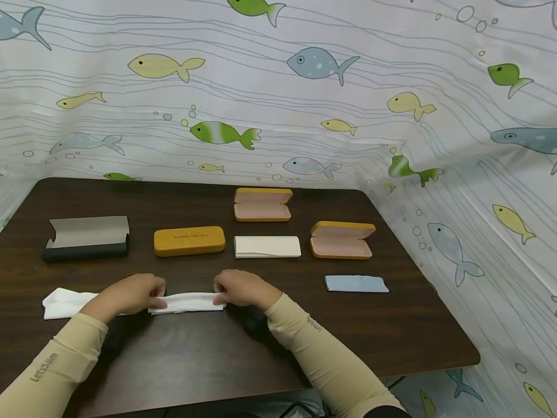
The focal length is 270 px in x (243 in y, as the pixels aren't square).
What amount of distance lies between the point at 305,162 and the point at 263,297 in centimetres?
45.8

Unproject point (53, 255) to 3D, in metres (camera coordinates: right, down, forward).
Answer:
(-0.472, 0.108, 0.523)

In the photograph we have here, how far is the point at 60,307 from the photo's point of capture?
0.45 meters

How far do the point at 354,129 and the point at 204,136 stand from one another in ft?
1.23

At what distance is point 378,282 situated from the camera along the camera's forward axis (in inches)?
26.36

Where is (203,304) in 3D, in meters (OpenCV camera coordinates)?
(-0.150, 0.211, 0.525)

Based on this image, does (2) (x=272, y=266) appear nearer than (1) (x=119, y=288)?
No

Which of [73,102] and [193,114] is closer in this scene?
[73,102]

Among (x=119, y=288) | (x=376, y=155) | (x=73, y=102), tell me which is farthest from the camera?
(x=376, y=155)

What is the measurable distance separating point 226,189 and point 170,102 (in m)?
0.32

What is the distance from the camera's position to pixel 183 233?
616mm

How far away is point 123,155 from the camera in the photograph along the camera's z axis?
673 millimetres

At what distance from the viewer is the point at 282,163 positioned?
768 millimetres

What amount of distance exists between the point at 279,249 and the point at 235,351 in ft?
0.85

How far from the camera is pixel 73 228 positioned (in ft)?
1.89

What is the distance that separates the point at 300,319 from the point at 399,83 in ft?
2.00

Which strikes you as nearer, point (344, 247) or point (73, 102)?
point (73, 102)

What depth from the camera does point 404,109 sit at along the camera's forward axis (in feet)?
2.31

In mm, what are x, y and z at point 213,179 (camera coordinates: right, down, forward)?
(-190, -97, 778)

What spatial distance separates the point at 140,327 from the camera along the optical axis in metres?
0.47

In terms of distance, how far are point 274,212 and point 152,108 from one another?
1.393 feet

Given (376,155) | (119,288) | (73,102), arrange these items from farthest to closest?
(376,155)
(73,102)
(119,288)

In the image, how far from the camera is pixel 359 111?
66.9 centimetres
